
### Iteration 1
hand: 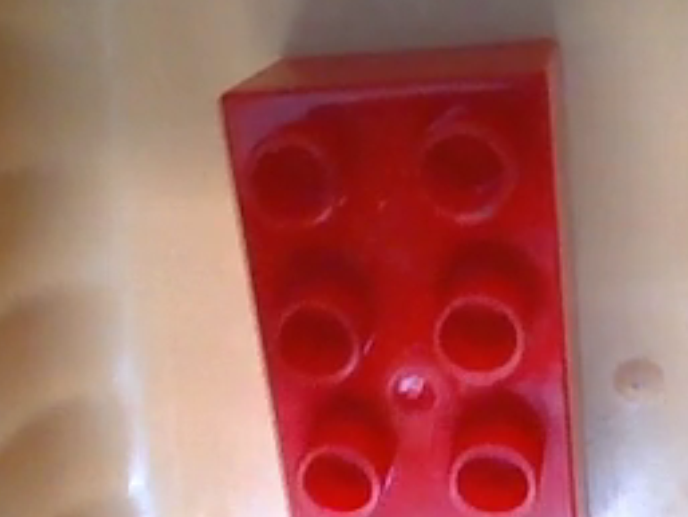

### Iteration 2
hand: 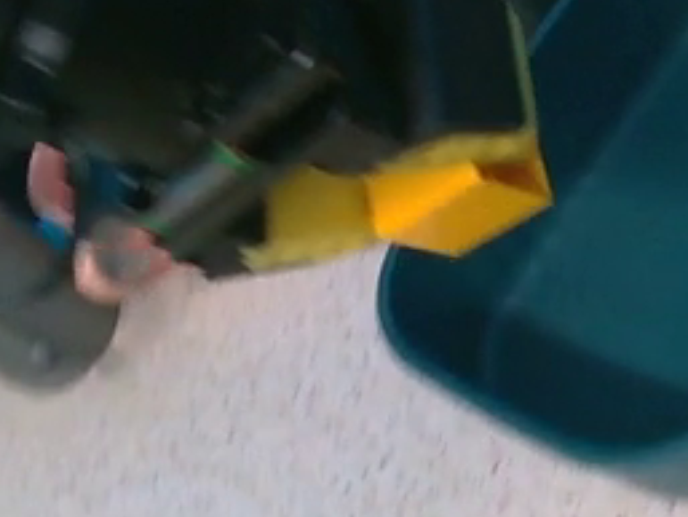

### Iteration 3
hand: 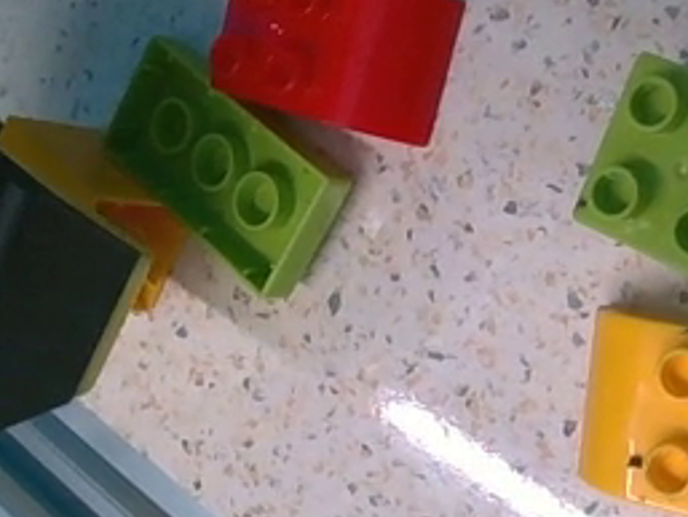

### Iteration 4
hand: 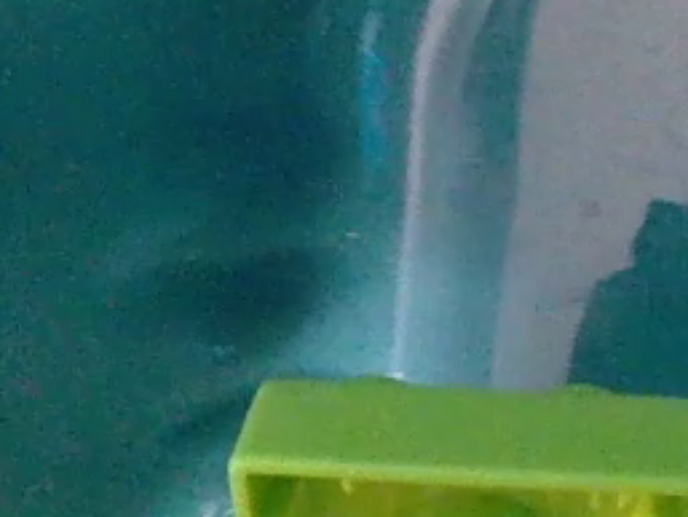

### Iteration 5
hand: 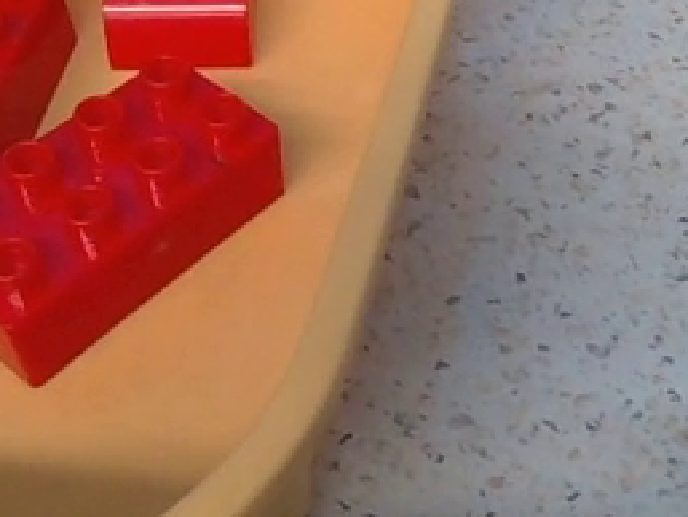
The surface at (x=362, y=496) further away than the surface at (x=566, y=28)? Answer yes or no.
no
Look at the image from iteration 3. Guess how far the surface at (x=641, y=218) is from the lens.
Approximately 173 mm.
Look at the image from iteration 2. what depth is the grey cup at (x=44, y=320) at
Depth: 558 mm.
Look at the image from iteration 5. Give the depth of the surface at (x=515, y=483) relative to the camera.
The depth is 179 mm.
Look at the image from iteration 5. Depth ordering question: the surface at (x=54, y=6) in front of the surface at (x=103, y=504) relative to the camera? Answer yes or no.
no
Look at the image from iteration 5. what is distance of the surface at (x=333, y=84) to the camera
It's about 240 mm away.
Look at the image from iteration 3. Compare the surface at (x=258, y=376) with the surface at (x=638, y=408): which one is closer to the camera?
The nearer one is the surface at (x=638, y=408).
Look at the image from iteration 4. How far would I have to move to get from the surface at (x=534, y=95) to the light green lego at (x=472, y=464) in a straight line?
approx 53 mm
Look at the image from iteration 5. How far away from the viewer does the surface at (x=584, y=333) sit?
Its depth is about 198 mm.
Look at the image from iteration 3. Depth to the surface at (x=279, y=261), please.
Around 228 mm.
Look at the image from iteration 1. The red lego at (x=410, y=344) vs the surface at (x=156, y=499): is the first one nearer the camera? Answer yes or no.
yes
